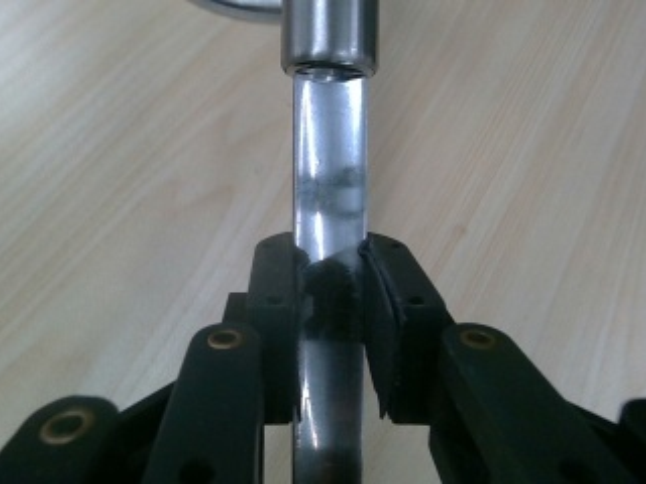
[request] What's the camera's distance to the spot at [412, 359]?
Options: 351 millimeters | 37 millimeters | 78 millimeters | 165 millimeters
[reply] 78 millimeters
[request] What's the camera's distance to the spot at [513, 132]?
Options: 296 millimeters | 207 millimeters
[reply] 207 millimeters
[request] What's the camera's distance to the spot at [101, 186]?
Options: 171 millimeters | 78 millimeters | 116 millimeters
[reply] 171 millimeters
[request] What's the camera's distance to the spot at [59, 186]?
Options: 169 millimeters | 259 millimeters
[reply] 169 millimeters
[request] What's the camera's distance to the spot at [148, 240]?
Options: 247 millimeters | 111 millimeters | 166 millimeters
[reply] 166 millimeters
